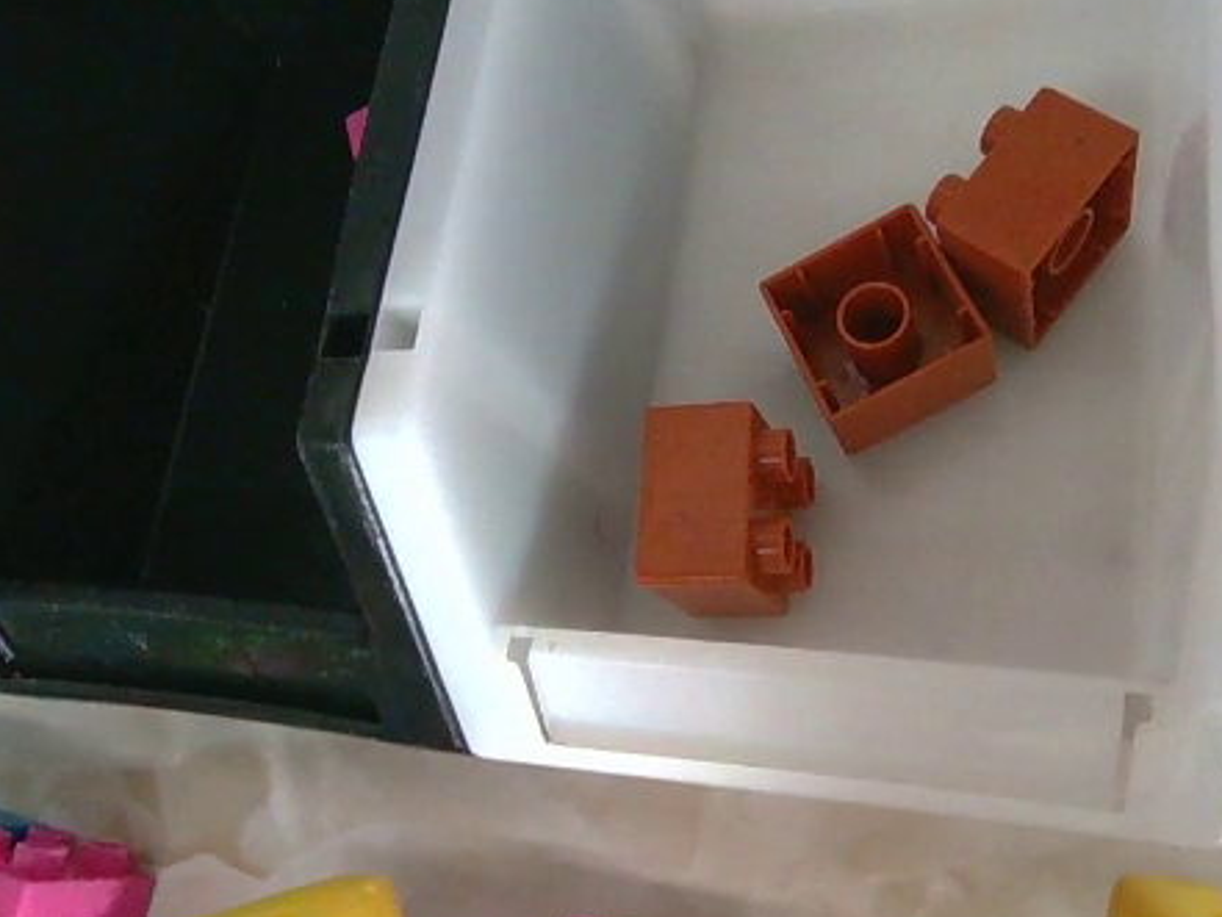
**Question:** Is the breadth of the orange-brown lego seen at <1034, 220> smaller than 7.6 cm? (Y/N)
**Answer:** Y

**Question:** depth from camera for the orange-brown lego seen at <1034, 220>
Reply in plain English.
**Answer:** The depth is 18.1 cm.

